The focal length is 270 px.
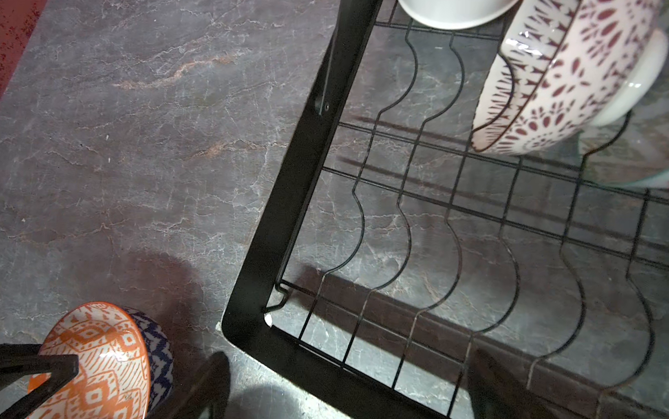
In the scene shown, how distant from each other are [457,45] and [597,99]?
14.6 centimetres

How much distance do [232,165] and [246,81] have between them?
8.8 centimetres

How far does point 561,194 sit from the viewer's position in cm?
19.3

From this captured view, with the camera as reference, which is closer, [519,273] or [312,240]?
[519,273]

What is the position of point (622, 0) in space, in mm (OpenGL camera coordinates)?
(112, 76, -103)

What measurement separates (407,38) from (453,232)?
0.169 meters

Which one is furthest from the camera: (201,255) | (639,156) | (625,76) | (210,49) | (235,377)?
(210,49)

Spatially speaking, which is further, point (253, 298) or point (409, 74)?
point (409, 74)

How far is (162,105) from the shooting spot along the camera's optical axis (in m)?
0.325

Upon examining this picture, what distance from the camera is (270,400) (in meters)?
0.225

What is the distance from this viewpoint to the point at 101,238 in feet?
1.021

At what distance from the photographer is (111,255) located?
302mm

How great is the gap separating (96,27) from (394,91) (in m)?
0.427

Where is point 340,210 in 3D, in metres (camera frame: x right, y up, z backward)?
(0.005, -0.001, -0.239)

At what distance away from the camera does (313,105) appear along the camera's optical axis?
7.43 inches

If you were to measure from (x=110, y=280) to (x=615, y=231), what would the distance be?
1.456 feet

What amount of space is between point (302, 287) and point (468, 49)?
0.764 feet

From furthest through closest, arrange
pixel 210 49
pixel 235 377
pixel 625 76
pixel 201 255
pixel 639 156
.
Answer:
pixel 210 49, pixel 201 255, pixel 235 377, pixel 639 156, pixel 625 76

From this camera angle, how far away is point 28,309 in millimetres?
320

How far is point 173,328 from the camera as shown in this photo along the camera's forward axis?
0.263m

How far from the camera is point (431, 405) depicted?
0.191 metres

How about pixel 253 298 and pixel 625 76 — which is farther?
pixel 253 298

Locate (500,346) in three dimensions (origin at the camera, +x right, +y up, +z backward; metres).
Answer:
(0.116, -0.089, -0.186)
